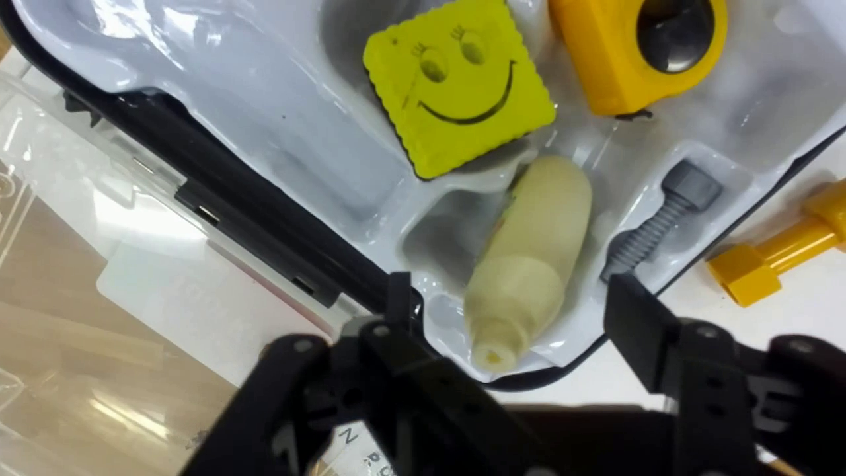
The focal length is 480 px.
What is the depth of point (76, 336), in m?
0.277
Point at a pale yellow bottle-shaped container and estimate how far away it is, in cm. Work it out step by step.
Pixel: (527, 262)
Edge pixels: (486, 247), (567, 283)
Span in the image = sqrt((567 - 486)^2 + (283 - 247)^2) = 89 px
Physical span: about 2.9 cm
Distance from the camera = focal length * physical span / span in the image = 480 * 2.9 / 89 = 15.6 cm
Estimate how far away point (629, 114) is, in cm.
19.2
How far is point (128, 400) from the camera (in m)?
0.294
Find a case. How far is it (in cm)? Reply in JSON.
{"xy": [239, 94], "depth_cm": 17.9}
